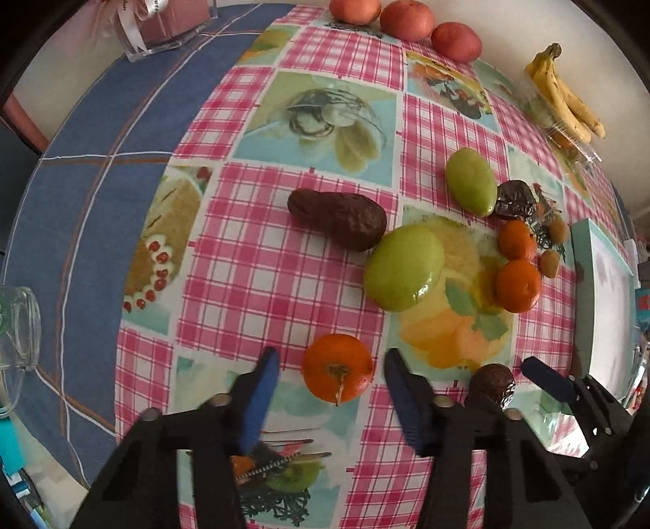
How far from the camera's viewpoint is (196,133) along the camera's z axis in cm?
14.8

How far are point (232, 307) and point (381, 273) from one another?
85 millimetres

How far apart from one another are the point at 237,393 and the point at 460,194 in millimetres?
178

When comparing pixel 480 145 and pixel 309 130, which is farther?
pixel 480 145

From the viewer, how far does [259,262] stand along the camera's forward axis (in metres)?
0.142

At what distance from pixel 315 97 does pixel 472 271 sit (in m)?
0.187

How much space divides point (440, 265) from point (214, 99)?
222 mm

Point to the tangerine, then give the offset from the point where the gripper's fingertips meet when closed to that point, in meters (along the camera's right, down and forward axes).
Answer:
[338, 368], offset (0.005, 0.003, -0.020)

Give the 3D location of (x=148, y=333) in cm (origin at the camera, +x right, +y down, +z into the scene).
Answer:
(-11.4, 3.0, 12.6)

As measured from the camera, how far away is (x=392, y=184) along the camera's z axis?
161 mm

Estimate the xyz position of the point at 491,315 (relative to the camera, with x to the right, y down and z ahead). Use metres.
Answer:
(0.123, 0.022, 0.159)

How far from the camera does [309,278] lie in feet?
0.475

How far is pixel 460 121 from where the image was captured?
0.601ft

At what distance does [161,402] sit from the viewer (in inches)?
4.73

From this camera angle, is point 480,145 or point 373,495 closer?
point 373,495

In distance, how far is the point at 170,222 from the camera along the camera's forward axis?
0.137 metres

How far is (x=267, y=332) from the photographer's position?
0.450ft
